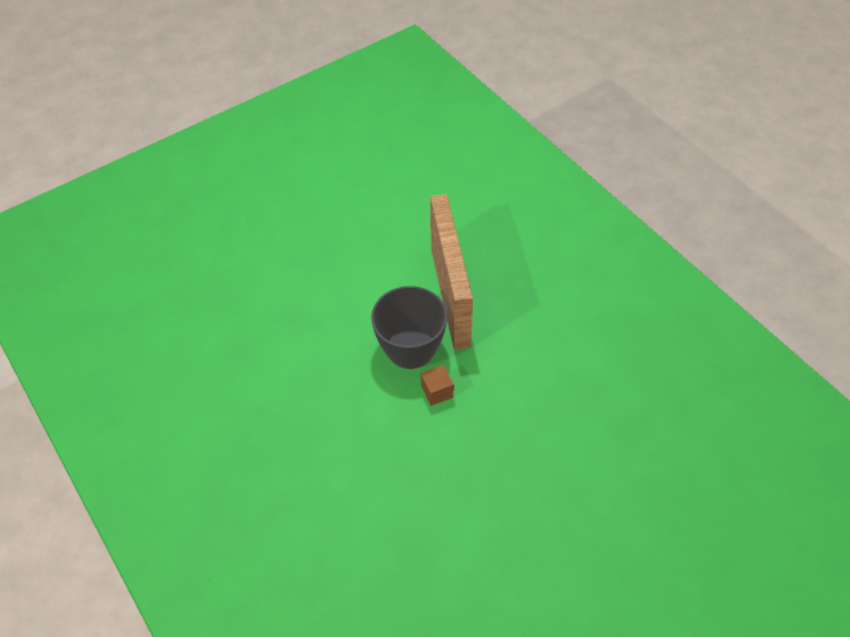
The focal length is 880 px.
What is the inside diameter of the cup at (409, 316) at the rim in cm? 8.2
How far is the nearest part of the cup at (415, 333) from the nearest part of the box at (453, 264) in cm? 0.7
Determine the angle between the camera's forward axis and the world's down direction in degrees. 35
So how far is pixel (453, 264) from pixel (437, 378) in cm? 13.3
